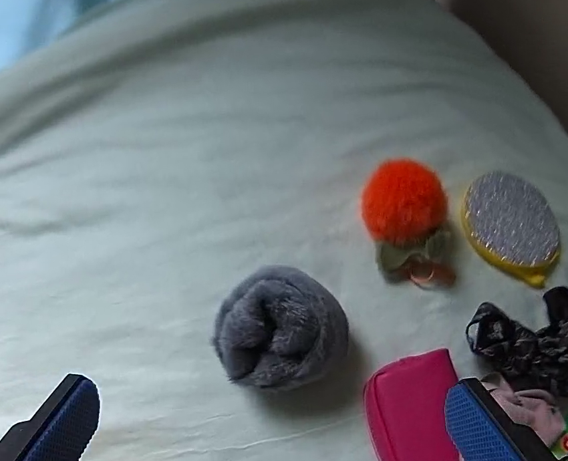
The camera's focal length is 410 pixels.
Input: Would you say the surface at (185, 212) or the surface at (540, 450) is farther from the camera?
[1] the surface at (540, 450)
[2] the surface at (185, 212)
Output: 2
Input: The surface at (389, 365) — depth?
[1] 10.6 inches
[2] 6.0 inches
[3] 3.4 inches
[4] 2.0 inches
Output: 1
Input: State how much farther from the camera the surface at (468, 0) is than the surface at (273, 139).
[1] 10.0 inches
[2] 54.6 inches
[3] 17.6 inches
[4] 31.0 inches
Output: 1
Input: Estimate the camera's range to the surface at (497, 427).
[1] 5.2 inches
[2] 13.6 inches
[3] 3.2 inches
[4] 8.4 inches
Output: 3
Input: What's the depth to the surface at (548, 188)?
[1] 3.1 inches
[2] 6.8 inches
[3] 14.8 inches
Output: 3
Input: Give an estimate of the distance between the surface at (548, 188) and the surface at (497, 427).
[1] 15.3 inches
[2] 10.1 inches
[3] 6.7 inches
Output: 1
